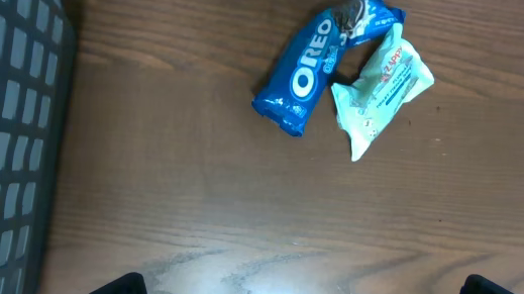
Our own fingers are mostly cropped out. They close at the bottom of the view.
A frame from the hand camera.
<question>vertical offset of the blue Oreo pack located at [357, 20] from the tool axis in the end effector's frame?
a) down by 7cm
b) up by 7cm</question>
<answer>b) up by 7cm</answer>
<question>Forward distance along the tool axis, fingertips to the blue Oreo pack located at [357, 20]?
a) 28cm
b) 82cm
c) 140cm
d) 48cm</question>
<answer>a) 28cm</answer>
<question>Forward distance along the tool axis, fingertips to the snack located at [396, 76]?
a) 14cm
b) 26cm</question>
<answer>b) 26cm</answer>
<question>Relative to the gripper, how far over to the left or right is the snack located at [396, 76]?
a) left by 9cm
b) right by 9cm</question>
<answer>b) right by 9cm</answer>
